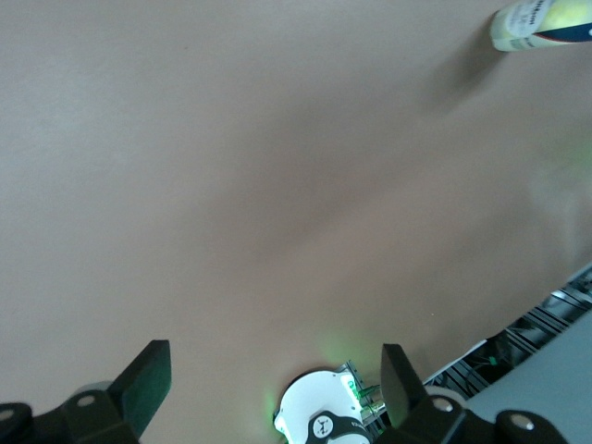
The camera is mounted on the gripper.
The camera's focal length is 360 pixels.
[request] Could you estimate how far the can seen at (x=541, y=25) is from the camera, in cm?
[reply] 51.9 cm
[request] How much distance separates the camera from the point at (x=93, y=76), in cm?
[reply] 44.6 cm
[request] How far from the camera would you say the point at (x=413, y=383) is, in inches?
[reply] 4.6 in
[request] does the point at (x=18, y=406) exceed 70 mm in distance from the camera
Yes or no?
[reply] Yes
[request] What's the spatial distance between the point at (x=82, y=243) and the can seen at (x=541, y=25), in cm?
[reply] 73.5 cm
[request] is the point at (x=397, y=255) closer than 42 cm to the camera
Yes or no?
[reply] No
